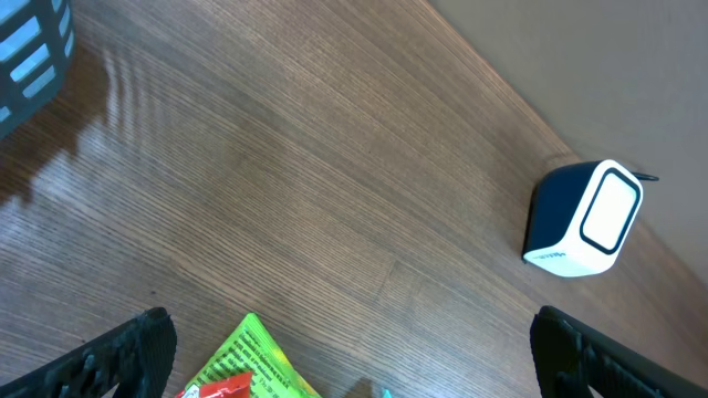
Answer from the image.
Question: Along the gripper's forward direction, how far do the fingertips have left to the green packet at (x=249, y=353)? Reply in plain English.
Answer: Along the tool axis, the green packet at (x=249, y=353) sits beyond the tool tip by 3.7 in.

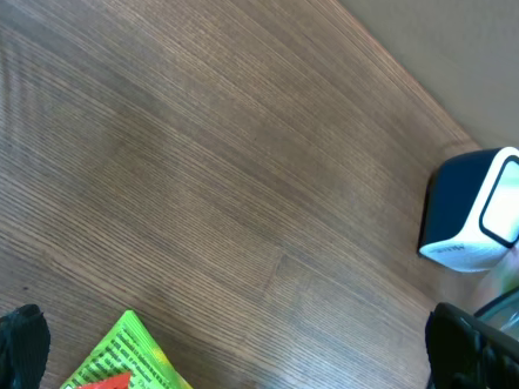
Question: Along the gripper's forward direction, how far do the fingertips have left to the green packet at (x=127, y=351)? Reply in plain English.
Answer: Along the tool axis, the green packet at (x=127, y=351) sits beyond the tool tip by 3.7 in.

